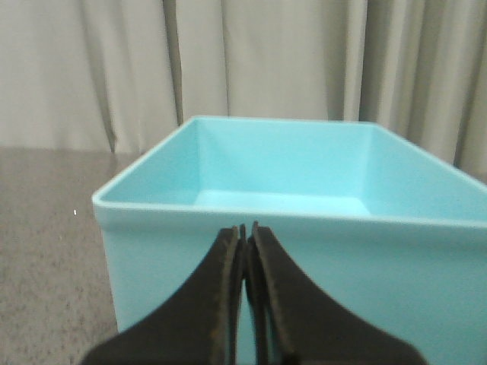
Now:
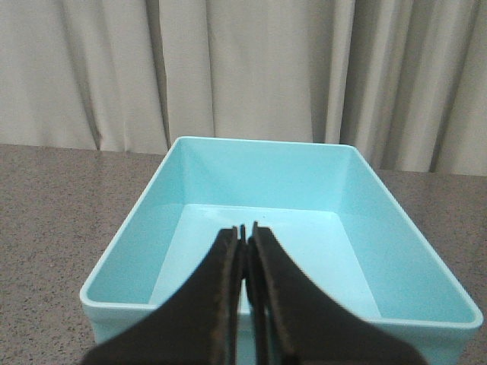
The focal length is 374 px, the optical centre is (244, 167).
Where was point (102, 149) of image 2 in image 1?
[116, 151]
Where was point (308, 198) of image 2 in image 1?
[328, 182]
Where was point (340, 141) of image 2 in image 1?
hidden
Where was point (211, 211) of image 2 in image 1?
[226, 196]
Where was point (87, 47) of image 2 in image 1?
[105, 46]
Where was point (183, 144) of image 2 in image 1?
[195, 124]
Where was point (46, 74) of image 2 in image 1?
[63, 73]
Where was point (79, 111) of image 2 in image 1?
[94, 111]
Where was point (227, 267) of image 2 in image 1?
on the gripper
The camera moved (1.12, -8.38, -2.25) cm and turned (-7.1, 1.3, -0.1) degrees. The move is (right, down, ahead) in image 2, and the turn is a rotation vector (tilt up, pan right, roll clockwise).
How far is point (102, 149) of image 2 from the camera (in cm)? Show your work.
Same point in image 1: (116, 151)
Lens distortion: small
Without the rotation = (116, 151) rotated by (7.1, -1.3, 0.1) degrees = (105, 104)
Shift in y = 104 - 149 = -45 px
Pixels from centre = 104 - 167 = -63 px
Depth = (focal length · move down - pixels from centre · move ahead) / shift = (374 · (-8.38) - (-63) · (-2.25)) / (-45) = (-3134.12 - 141.75) / (-45) = -3275.87 / (-45) = 72.8 cm
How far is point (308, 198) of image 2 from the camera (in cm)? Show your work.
Same point in image 1: (328, 182)
Lens distortion: small
Without the rotation = (328, 182) rotated by (7.1, -1.3, 0.1) degrees = (319, 136)
Shift in y = 136 - 198 = -62 px
Pixels from centre = 136 - 167 = -31 px
Depth = (focal length · move down - pixels from centre · move ahead) / shift = (374 · (-8.38) - (-31) · (-2.25)) / (-62) = (-3134.12 - 69.75) / (-62) = -3203.87 / (-62) = 51.7 cm
